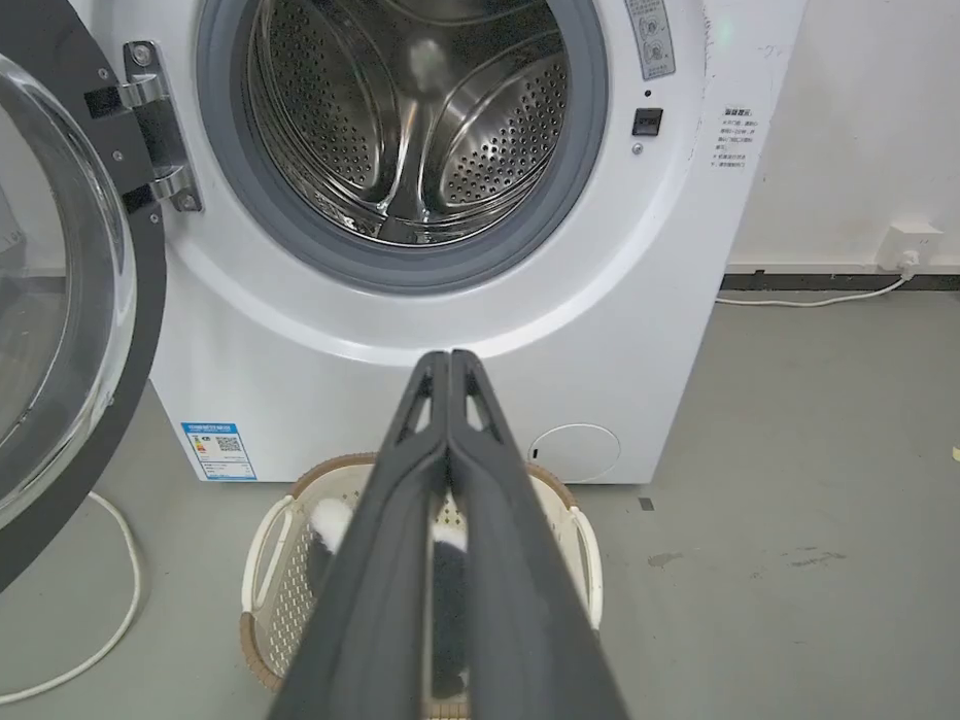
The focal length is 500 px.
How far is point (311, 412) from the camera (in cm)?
59.7
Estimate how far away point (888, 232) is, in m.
1.022
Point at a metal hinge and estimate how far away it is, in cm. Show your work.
Location: (143, 95)
Edges: (129, 42), (178, 210)
Size in pixels = sqrt((178 - 129)^2 + (210 - 42)^2) = 175 px
Real size ≈ 14.0 cm
Depth = focal length * real size / size in pixels = 500 * 14.0 / 175 = 40.0 cm
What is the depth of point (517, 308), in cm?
52.6
